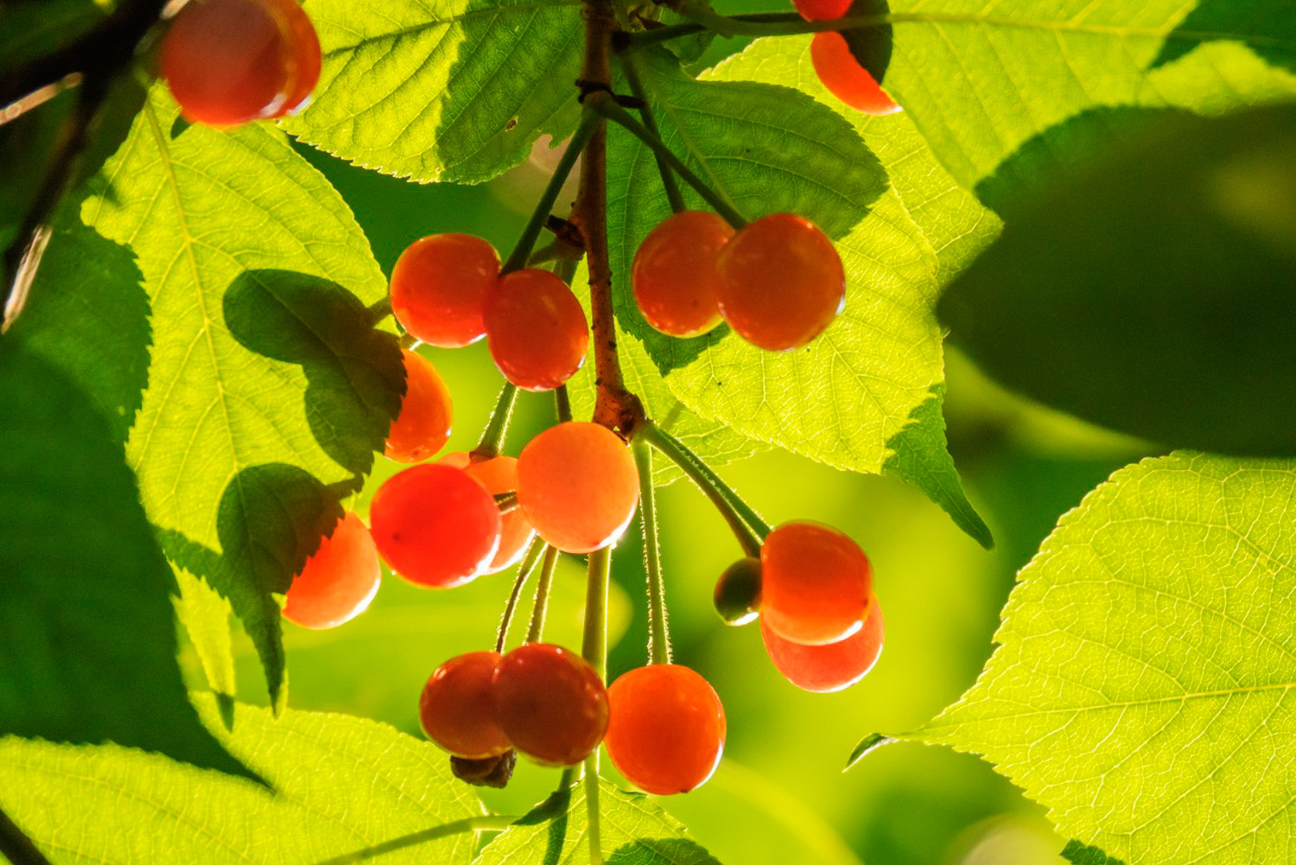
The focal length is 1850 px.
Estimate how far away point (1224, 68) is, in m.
0.128
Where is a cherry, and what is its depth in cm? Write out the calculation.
Position in the image: (780, 282)
Edge pixels: (777, 350), (784, 213)
Size in pixels = √((784 − 777)² + (350 − 213)²) = 137 px
Actual size ≈ 1.1 cm
Distance from the camera = focal length × actual size / size in pixels = 1850 × 1.1 / 137 = 14.9 cm
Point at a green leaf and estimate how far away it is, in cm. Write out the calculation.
Position in the image: (227, 352)
Edge pixels: (160, 87), (279, 699)
Size in pixels = √((279 − 160)² + (699 − 87)²) = 623 px
Actual size ≈ 5.4 cm
Distance from the camera = focal length × actual size / size in pixels = 1850 × 5.4 / 623 = 16.0 cm
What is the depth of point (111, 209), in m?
0.162
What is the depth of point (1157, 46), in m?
0.136
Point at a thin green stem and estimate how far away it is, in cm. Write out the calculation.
Position in the image: (652, 558)
Edge pixels: (642, 442), (660, 662)
Size in pixels = √((660 − 642)² + (662 − 442)²) = 221 px
Actual size ≈ 2.0 cm
Distance from the camera = focal length × actual size / size in pixels = 1850 × 2.0 / 221 = 16.7 cm
